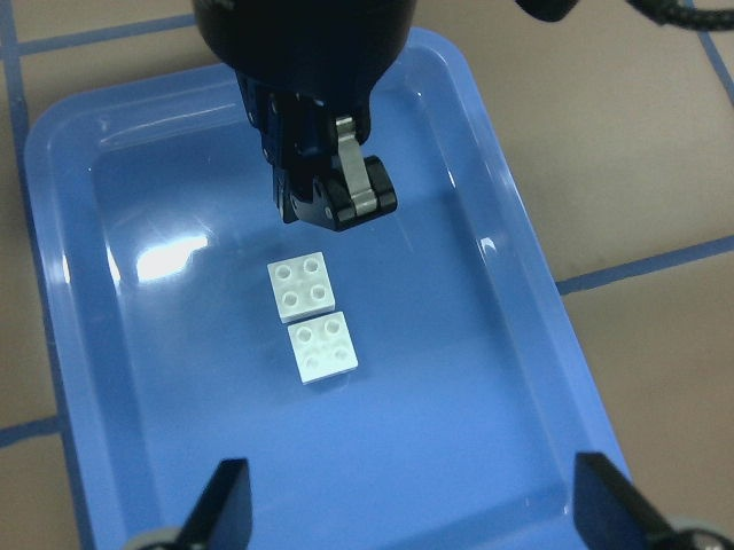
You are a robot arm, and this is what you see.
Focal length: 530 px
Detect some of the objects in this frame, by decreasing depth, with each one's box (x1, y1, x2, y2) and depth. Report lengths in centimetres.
blue plastic tray: [26, 30, 623, 550], 31.0 cm
white square block: [267, 252, 335, 323], 29.8 cm
white square block: [288, 312, 358, 384], 29.2 cm

